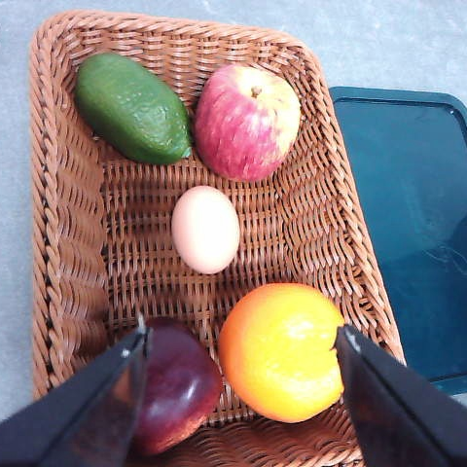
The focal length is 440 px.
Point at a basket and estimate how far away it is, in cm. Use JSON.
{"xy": [71, 244], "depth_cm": 24.8}
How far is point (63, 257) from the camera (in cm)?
23.5
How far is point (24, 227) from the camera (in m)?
0.293
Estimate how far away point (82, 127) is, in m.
0.299
